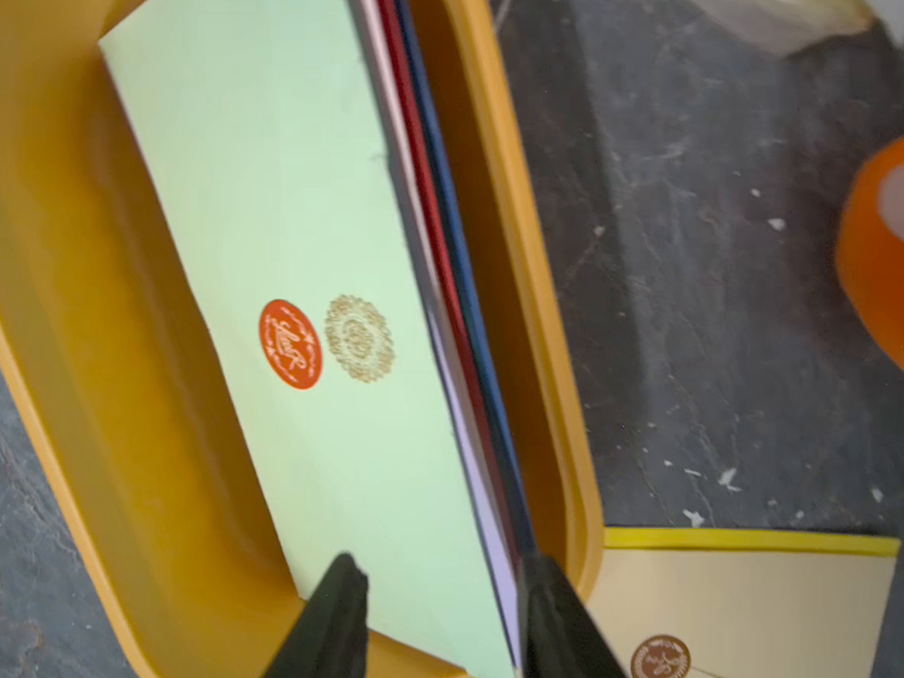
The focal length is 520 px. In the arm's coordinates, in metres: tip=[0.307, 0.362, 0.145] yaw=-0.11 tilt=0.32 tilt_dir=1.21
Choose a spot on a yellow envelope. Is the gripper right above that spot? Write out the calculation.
Yellow envelope: pixel (746, 543)
Where the gripper would land: (442, 438)
Error right in the image ≈ 0.151 m
Error up in the image ≈ -0.089 m
Image right, in the arm's axes = (cos(yaw), sin(yaw)) = (cos(-0.11), sin(-0.11)) = (0.994, -0.110)
Image up, in the arm's axes = (-sin(yaw), cos(yaw)) = (0.110, 0.994)
Move = error right × image right + error up × image up = 0.151 × (0.994, -0.110) + (-0.089) × (0.110, 0.994) = (0.140, -0.105) m
New position = tip + move = (0.307, 0.362) + (0.140, -0.105) = (0.447, 0.257) m
Distance to move = √(0.140² + (-0.105)²) = 0.175 m
Lined up (within 0.02 m)? 0.175 ≥ 0.02, so no
